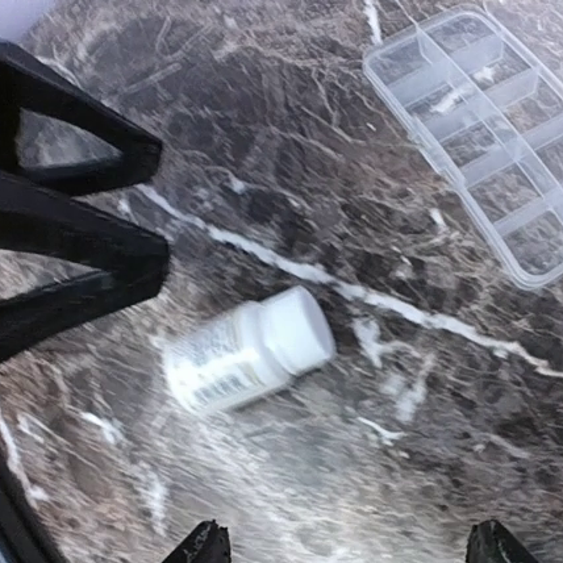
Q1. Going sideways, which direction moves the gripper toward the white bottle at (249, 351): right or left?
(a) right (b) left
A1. b

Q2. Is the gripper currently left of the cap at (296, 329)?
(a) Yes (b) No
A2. b

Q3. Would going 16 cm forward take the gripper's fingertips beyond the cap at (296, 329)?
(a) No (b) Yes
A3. b

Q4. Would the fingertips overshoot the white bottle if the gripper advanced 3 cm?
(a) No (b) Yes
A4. a

